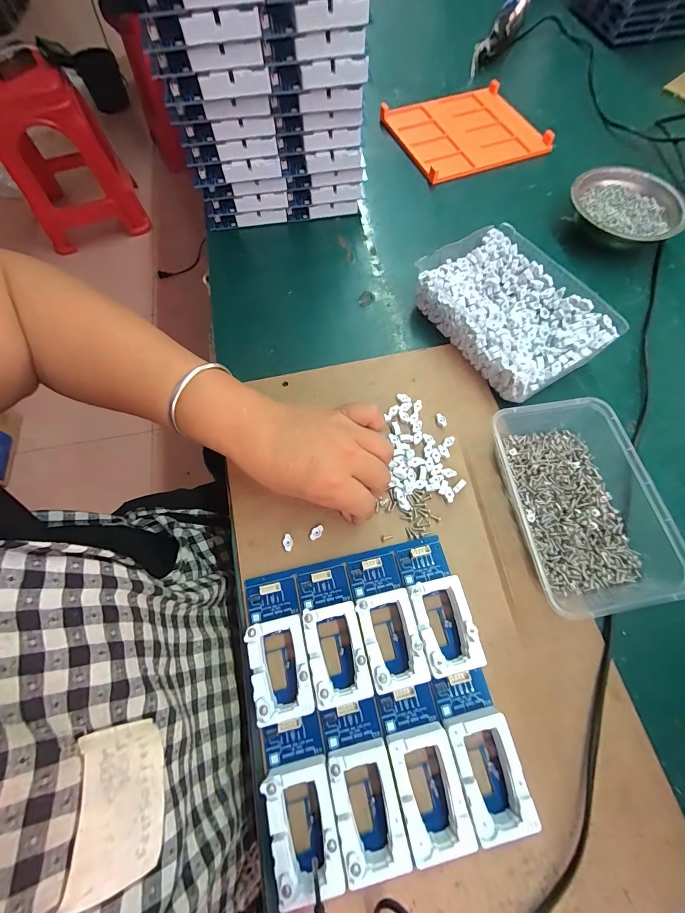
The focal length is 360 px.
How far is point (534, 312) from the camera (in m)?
0.347
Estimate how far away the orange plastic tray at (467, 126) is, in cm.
51.7
